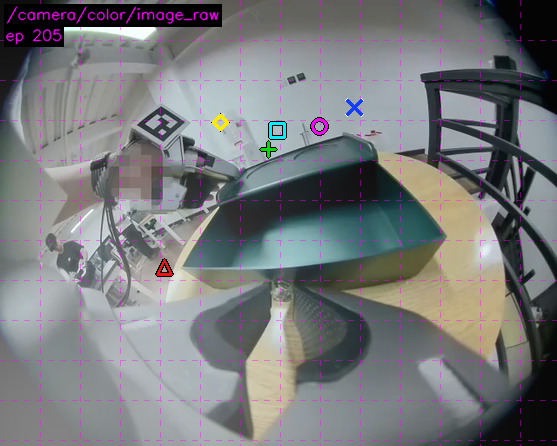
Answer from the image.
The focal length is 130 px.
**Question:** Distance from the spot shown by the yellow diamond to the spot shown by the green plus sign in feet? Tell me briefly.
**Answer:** Somewhere around 2.3 ft.

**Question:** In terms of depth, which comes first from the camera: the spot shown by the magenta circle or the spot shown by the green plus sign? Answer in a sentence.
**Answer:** The closer one is the spot shown by the magenta circle.

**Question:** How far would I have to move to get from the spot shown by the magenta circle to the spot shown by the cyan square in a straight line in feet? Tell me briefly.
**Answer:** approx 1.8 ft

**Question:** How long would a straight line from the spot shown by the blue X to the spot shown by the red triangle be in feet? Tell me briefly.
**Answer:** ~11.5 ft

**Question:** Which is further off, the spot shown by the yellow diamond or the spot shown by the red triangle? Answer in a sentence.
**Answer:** My answer is the spot shown by the red triangle.

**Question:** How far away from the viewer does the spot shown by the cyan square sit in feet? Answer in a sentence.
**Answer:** The camera is 4.8 ft from the spot shown by the cyan square.

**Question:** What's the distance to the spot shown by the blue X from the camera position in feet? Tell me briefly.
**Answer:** 3.9 ft from the camera.

